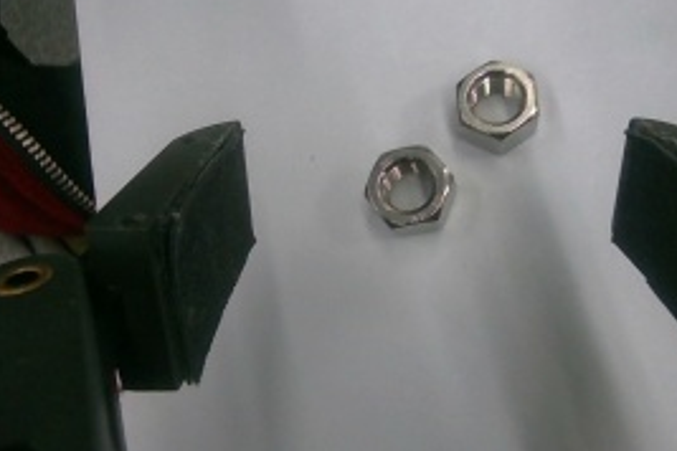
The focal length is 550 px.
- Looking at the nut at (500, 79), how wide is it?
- ~2.1 cm
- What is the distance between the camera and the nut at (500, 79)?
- ~14.7 cm
